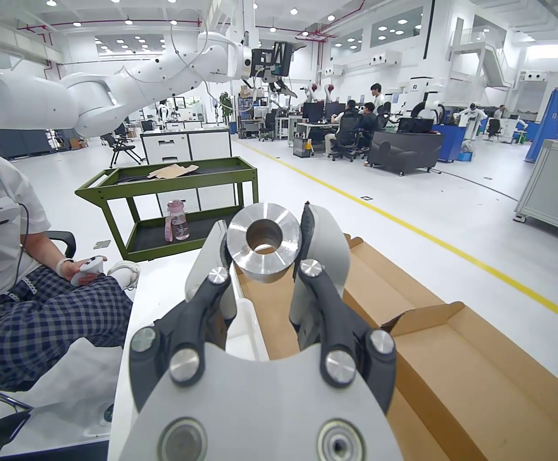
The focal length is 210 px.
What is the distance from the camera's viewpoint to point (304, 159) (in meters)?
4.750

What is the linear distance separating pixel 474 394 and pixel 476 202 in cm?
339.7

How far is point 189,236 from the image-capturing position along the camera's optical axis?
1.127 metres

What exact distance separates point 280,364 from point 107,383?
4.148ft

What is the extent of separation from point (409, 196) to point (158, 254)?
119.63 inches

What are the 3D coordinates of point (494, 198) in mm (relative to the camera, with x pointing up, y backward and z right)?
(349, -2763, 3129)

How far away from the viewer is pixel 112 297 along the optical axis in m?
0.578

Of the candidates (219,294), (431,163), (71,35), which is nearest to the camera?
(219,294)

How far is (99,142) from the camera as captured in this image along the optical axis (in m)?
5.791

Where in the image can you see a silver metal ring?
[263, 245]

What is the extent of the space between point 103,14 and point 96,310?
8.307 meters

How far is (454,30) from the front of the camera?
4843 millimetres

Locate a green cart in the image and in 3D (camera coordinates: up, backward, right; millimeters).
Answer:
[174,183], at (165, -855, -416)

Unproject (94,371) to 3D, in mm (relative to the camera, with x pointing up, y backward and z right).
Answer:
(-678, -885, -824)

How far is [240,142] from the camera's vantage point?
623.0 centimetres

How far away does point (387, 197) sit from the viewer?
276.0cm

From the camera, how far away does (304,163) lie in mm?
4370

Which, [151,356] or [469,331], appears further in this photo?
[469,331]

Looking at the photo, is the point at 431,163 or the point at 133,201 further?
the point at 431,163
